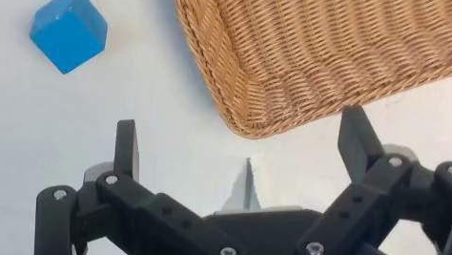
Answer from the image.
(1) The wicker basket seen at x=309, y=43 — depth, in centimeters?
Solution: 57.6
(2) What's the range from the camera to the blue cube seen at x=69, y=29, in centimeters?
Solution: 52.2
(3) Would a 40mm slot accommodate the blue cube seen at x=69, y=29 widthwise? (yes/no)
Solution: no
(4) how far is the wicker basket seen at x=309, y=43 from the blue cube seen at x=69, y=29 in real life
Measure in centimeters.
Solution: 23.5
